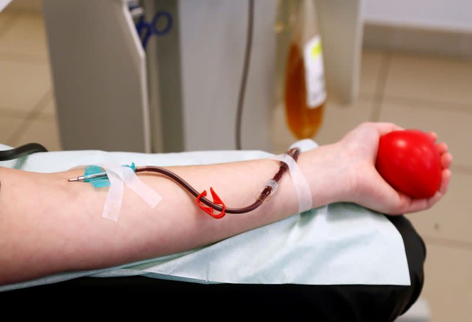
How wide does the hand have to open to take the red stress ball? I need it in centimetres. The red stress ball is approximately 6.4 cm in width.
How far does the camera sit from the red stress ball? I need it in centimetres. Seen from the camera, the red stress ball lies at a depth of 72.8 cm.
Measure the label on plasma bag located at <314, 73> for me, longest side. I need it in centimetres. The longest measurement of the label on plasma bag located at <314, 73> is around 9.8 cm.
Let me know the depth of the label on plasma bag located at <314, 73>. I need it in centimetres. The scene depth at the label on plasma bag located at <314, 73> is 123.3 cm.
